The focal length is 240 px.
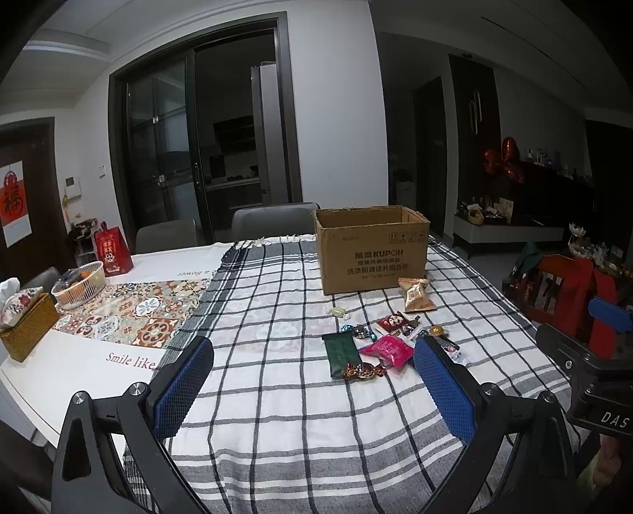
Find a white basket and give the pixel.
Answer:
(79, 285)

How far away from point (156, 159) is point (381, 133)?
1675 millimetres

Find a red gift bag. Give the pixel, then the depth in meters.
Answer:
(113, 253), 0.691 meters

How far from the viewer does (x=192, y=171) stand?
5.001 ft

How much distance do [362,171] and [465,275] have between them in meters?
1.167

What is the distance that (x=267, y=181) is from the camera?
1.738 meters

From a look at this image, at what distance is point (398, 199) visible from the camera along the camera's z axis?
135.25 inches

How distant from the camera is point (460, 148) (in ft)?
6.600

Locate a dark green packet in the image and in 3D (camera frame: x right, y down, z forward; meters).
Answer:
(341, 353), at (0.042, 0.126, 0.346)

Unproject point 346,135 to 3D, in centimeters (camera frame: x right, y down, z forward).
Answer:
(21.0, -85.4, 138.0)

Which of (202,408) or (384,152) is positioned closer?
(202,408)

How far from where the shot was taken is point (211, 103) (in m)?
2.832

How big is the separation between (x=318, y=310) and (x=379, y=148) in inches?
53.46

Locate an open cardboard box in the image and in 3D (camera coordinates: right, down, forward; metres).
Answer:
(372, 249), at (0.115, -0.038, 0.467)

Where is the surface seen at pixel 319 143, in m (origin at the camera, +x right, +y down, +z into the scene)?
(0.035, -0.800, 1.404)

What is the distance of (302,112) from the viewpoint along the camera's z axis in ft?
4.287

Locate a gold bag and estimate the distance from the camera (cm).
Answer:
(416,295), 43.6 cm

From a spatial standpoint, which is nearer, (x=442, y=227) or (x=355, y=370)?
(x=355, y=370)

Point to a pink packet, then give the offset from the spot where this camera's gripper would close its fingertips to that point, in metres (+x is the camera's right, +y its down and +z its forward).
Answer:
(390,350), offset (0.108, 0.080, 0.186)

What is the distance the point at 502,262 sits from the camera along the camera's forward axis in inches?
78.63

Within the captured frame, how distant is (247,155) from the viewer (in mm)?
3375

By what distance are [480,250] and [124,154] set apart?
3.580m

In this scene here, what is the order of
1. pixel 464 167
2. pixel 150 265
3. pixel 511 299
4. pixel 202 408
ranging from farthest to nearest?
pixel 464 167 → pixel 150 265 → pixel 511 299 → pixel 202 408
